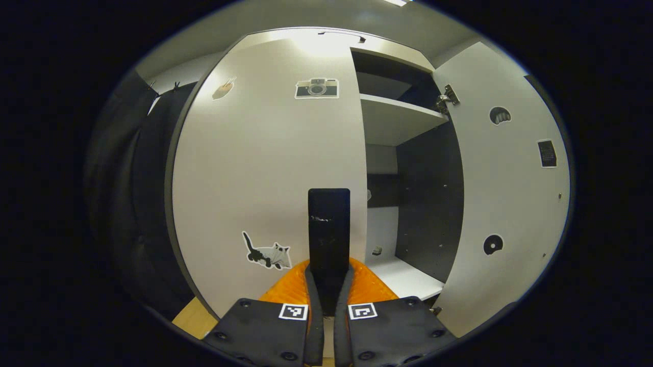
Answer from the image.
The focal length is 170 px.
Camera-wise, point column 385, row 250 or point column 284, row 205, which is closer?
point column 284, row 205
What's the distance from my viewpoint to point column 242, row 178?
15.8cm
Report the depth value at point column 299, row 170.
16.6cm
